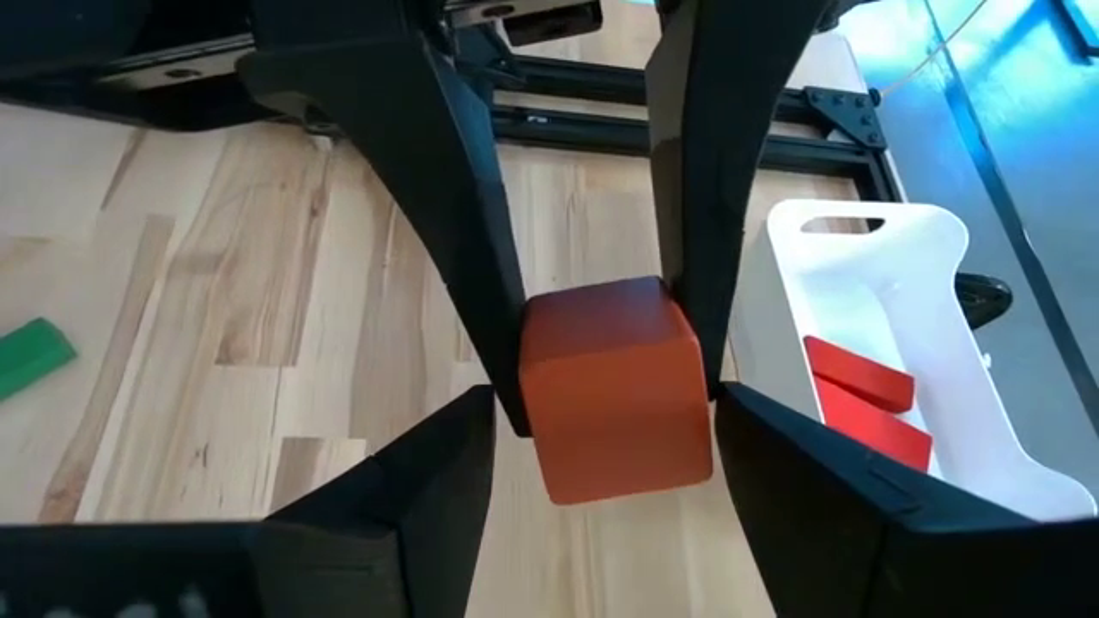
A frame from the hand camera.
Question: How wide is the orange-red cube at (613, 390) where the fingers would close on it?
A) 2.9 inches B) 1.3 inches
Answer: B

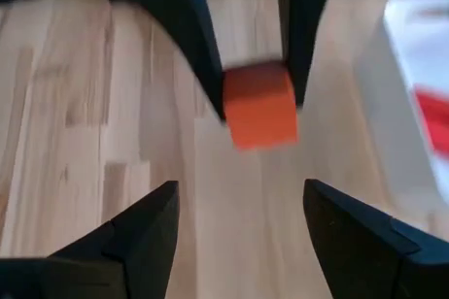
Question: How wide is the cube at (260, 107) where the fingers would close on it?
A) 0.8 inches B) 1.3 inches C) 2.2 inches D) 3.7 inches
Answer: B

